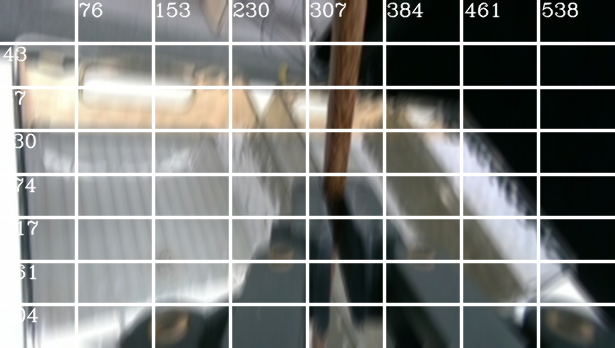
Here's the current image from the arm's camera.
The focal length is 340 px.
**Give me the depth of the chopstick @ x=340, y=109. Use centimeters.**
That's 8.5 centimetres.

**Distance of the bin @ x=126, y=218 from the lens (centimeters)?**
Around 24.9 centimetres.

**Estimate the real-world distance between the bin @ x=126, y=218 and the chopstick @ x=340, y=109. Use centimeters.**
I'd say 22.3 centimetres.

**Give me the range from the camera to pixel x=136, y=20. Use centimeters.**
The camera is 140.5 centimetres from pixel x=136, y=20.

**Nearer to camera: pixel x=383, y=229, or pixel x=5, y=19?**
Should be pixel x=383, y=229.

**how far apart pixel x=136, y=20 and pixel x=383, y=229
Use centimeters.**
About 164.7 centimetres.

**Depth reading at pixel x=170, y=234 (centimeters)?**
25.9 centimetres.

